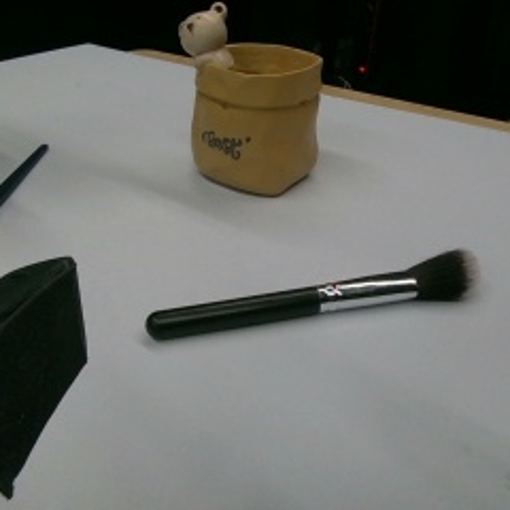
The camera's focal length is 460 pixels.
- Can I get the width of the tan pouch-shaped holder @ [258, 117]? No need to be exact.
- About 76 millimetres across.
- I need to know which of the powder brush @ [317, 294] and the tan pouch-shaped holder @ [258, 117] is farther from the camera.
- The tan pouch-shaped holder is more distant.
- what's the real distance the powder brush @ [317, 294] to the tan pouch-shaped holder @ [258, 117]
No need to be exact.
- About 119 millimetres.
